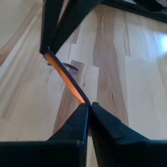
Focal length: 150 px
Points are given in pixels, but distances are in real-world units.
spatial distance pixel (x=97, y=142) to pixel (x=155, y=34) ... 33.5cm
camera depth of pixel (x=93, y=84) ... 21.2cm
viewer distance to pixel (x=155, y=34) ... 34.4cm
